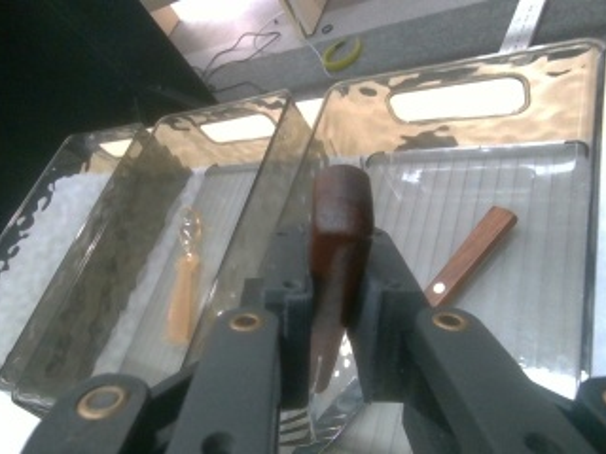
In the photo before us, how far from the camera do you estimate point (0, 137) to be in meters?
1.176

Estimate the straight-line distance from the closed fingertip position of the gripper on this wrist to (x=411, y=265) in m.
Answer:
0.176

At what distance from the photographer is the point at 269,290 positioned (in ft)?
0.249

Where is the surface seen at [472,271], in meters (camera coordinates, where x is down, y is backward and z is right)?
(0.027, -0.249, 0.101)

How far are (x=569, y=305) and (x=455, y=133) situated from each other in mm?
133

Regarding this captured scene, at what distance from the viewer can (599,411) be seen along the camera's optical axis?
0.173ft

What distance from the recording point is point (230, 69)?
188.9cm

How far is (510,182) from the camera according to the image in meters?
0.272

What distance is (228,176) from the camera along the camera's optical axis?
0.415 meters

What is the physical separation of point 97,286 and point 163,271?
2.58 inches

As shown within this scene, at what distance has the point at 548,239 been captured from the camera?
24.3 cm

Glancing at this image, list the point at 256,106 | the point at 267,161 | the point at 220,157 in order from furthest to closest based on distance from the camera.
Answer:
the point at 220,157 > the point at 256,106 > the point at 267,161

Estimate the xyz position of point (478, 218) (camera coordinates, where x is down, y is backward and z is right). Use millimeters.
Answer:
(-6, -270, 113)

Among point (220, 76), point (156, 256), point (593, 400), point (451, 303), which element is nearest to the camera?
point (593, 400)

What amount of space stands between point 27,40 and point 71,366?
1.304 m

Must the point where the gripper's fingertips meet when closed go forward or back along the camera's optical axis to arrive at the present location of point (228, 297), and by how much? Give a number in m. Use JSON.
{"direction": "forward", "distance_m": 0.136}

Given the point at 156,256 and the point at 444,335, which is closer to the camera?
the point at 444,335

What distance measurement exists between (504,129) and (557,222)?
0.070 meters

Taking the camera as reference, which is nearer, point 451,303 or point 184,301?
point 451,303

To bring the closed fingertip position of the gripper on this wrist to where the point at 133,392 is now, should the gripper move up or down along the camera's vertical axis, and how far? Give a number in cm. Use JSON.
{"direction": "down", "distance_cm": 1.6}

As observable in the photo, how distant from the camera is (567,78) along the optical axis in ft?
0.745

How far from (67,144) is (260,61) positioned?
57.59 inches

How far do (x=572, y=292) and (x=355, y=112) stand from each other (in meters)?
0.176

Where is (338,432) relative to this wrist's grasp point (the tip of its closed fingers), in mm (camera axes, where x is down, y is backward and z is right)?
(112, -124, 15)

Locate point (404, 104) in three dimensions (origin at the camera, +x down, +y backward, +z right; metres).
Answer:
(-0.083, -0.282, 0.069)

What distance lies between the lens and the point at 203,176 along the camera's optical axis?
432 millimetres

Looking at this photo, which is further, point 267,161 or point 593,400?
point 267,161
